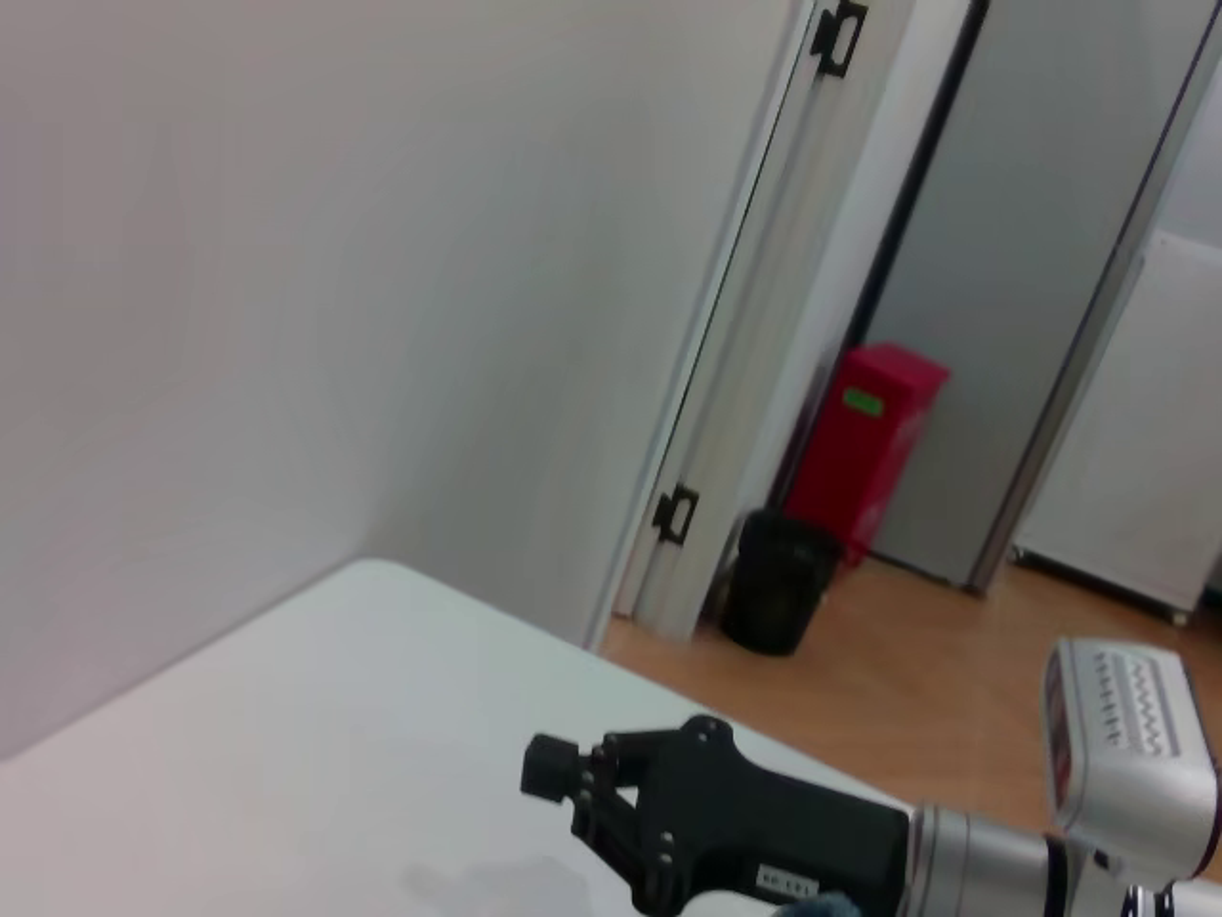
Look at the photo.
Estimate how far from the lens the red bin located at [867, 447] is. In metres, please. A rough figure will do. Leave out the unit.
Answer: 2.7
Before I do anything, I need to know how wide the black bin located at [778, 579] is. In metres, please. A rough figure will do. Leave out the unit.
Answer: 0.2
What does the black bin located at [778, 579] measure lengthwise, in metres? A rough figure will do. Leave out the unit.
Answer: 0.3
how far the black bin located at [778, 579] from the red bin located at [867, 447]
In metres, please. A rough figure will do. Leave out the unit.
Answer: 0.5
